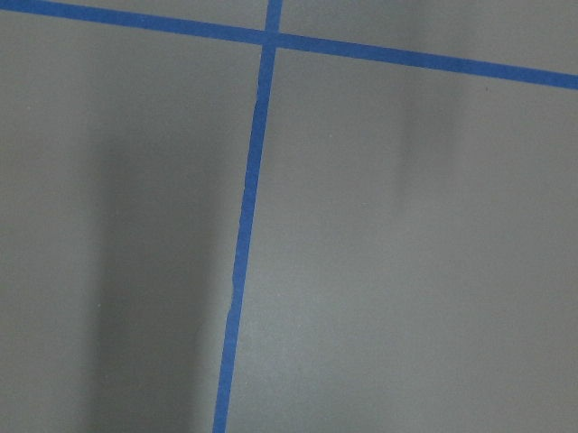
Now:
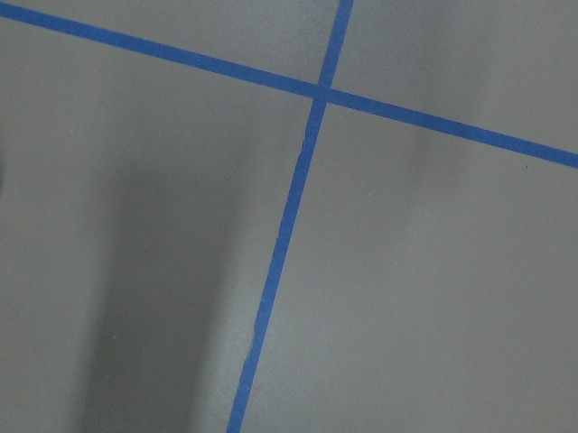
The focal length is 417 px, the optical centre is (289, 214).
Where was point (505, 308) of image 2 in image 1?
[480, 235]
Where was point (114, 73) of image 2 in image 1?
[61, 44]
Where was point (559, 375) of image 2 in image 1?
[542, 295]
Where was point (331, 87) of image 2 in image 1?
[279, 31]
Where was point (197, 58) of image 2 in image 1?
[141, 18]
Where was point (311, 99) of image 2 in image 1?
[259, 46]
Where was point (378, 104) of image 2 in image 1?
[329, 42]
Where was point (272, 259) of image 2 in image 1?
[241, 211]
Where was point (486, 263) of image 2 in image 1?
[456, 192]
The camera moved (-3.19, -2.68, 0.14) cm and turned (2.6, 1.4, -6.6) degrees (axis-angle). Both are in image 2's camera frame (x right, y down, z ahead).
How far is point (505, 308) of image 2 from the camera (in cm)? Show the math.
In image 1: (480, 235)
Lens distortion: small
With the camera's turn undone = (480, 235) rotated by (-2.6, -1.4, 6.6) degrees = (464, 275)
Disparity in x = 464 − 505 = -41 px
Pixels from centre = 464 − 289 = 175 px
Depth = (focal length × move right − pixels from centre × move ahead) / disparity = (417 × (-3.19) − 175 × 0.14) / (-41) = (-1330.23 − 24.5) / (-41) = -1354.73 / (-41) = 33.0 cm
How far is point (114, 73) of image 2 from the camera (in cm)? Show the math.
In image 1: (61, 44)
Lens distortion: small
With the camera's turn undone = (61, 44) rotated by (-2.6, -1.4, 6.6) degrees = (72, 38)
Disparity in x = 72 − 114 = -42 px
Pixels from centre = 72 − 289 = -217 px
Depth = (focal length × move right − pixels from centre × move ahead) / disparity = (417 × (-3.19) − (-217) × 0.14) / (-42) = (-1330.23 − (-30.38)) / (-42) = -1299.85 / (-42) = 30.9 cm
